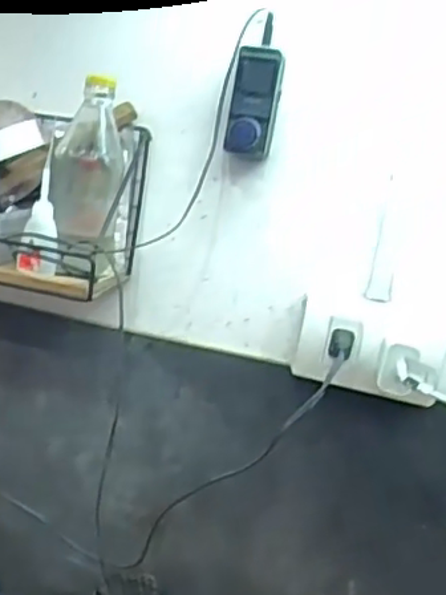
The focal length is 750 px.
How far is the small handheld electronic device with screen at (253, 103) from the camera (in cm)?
65.9
